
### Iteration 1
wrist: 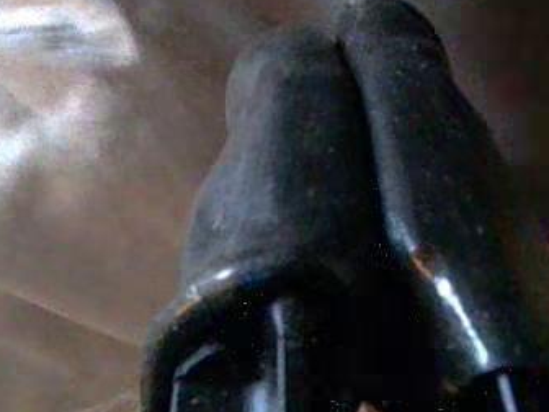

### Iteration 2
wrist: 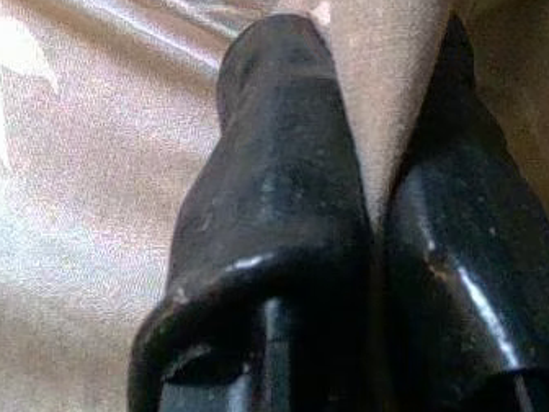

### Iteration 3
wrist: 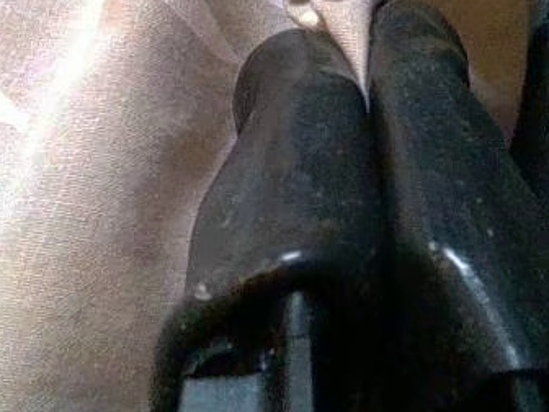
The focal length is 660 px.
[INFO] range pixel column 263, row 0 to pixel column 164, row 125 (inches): 1.2
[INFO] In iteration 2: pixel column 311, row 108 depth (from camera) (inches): 2.3
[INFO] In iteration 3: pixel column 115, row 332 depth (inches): 3.0
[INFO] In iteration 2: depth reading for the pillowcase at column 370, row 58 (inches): 2.3
